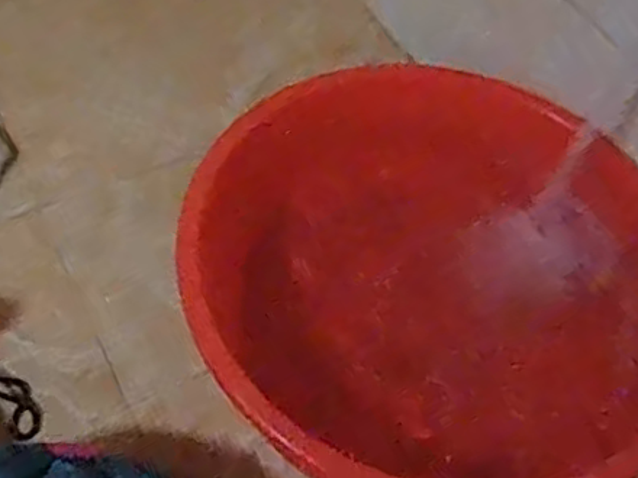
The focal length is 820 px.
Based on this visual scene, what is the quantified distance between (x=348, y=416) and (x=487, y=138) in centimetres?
36.7

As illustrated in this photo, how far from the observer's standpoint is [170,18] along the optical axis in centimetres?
127.2

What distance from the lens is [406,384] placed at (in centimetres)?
87.8

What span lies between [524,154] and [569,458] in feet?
1.107

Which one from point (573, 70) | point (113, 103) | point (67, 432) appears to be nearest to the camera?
point (67, 432)

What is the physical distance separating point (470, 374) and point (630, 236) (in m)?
0.236

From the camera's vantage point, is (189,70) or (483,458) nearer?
(483,458)

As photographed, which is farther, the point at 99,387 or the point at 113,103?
the point at 113,103

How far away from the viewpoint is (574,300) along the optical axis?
0.919m

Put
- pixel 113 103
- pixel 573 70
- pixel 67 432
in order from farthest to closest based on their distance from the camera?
pixel 113 103 → pixel 573 70 → pixel 67 432

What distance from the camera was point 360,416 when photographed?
85.5 cm

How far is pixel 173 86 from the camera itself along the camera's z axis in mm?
1235

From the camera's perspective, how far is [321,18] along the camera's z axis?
129.1 cm

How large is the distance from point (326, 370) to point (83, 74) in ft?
2.099

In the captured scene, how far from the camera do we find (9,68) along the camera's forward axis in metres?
1.169

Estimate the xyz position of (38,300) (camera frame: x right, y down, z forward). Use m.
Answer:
(-0.329, 0.072, 0.942)

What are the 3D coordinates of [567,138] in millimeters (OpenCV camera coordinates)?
(285, -117, 969)

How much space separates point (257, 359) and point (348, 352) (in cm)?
9.9

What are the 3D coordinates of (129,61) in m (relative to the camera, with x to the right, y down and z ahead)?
(-0.292, -0.274, 1.234)

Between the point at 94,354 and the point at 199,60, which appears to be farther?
the point at 199,60

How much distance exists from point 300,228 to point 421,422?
9.40 inches

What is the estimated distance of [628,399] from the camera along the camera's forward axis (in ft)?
2.893

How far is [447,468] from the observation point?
33.80 inches
